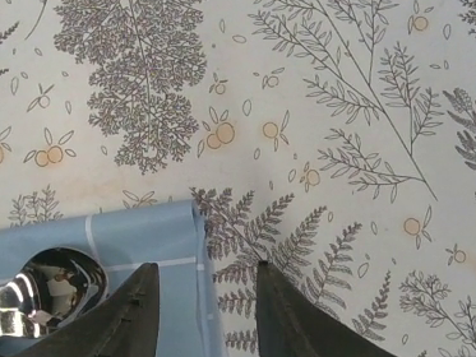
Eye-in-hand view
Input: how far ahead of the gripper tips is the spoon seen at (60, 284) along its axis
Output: 0.048 m
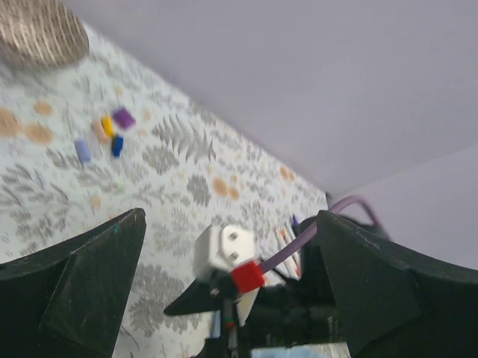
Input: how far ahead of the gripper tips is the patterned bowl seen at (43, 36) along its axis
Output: 0.317 m
